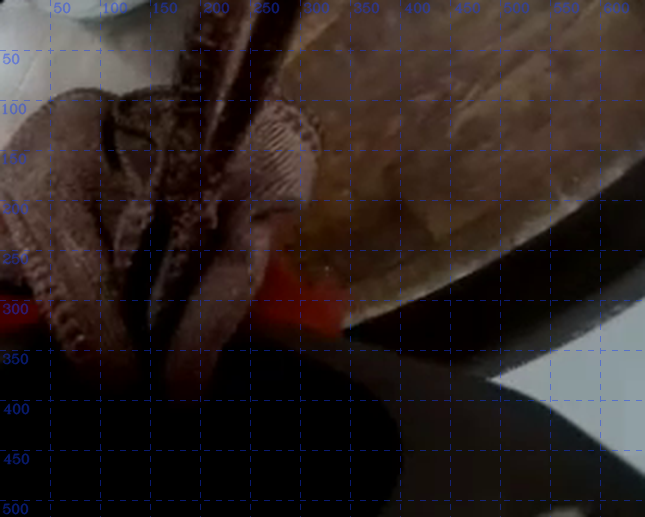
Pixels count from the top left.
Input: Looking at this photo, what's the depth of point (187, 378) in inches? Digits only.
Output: 3.5
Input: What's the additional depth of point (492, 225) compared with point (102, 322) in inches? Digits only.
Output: 6.4
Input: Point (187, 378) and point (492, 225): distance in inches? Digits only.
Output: 8.4
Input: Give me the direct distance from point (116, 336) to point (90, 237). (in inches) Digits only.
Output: 1.1
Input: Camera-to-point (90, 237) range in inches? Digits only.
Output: 3.2
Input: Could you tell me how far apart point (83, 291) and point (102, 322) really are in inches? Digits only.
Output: 0.4
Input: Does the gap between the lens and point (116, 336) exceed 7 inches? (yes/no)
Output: No.
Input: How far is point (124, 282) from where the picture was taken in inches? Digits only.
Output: 3.3
